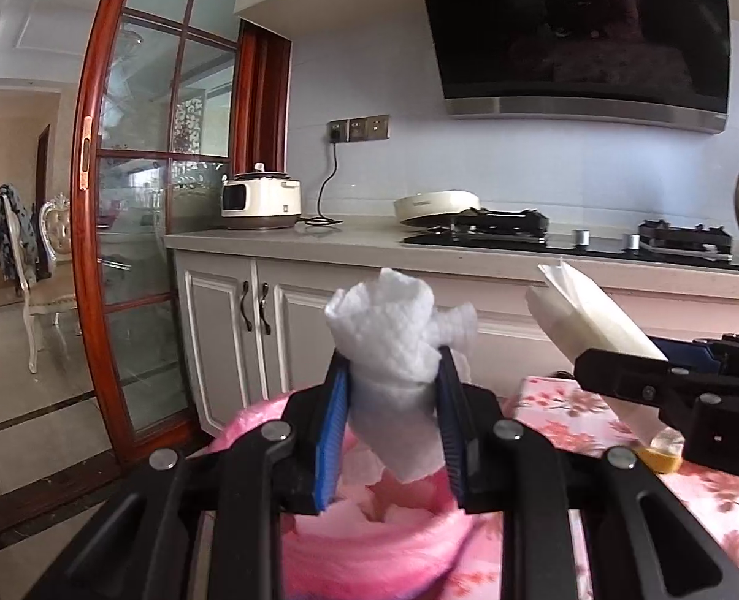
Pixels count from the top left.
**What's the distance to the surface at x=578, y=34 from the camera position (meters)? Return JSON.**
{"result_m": 0.700}

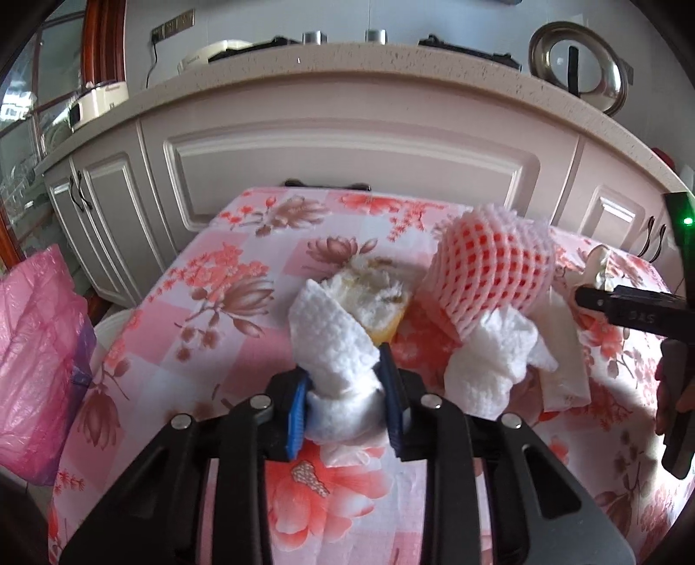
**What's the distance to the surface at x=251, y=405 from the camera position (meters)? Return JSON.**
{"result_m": 0.076}

